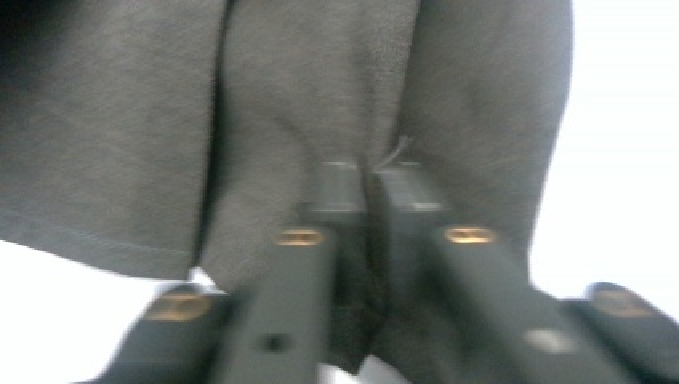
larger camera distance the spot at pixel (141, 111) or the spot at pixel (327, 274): spot at pixel (141, 111)
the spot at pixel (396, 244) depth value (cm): 8.5
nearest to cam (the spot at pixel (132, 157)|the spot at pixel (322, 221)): spot at pixel (322, 221)
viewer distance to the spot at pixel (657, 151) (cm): 11.5
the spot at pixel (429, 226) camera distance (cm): 8.4
